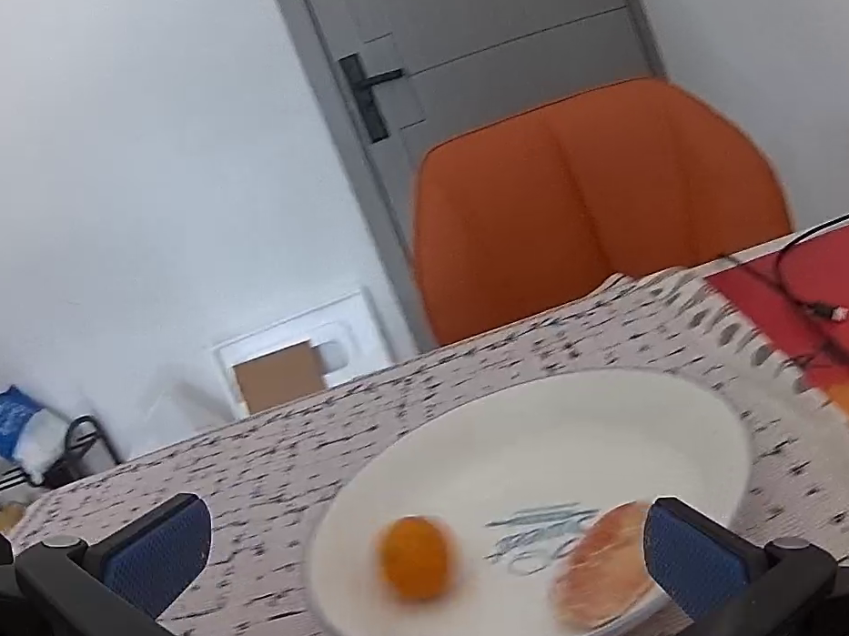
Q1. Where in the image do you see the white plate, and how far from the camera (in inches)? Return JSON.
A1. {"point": [587, 429], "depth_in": 14}

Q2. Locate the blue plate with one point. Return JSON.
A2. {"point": null}

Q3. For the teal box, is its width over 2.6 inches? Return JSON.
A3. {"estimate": null}

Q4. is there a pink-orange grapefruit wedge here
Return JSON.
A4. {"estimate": true}

